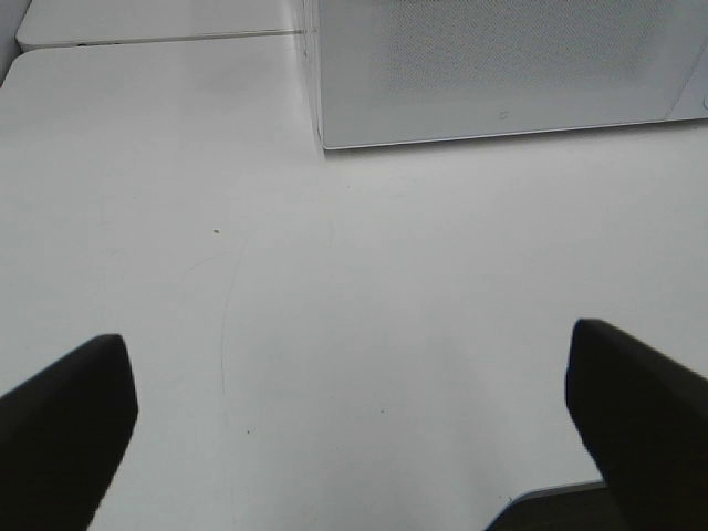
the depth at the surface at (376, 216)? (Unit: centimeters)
48.9 cm

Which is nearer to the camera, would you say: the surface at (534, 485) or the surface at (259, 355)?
The surface at (534, 485)

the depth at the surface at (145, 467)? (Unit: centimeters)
34.5 cm

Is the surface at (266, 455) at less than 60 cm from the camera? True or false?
True

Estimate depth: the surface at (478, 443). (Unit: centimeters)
35.5 cm

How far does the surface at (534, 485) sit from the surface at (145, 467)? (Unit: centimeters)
24.2 cm

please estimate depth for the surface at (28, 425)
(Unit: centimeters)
8.5 cm

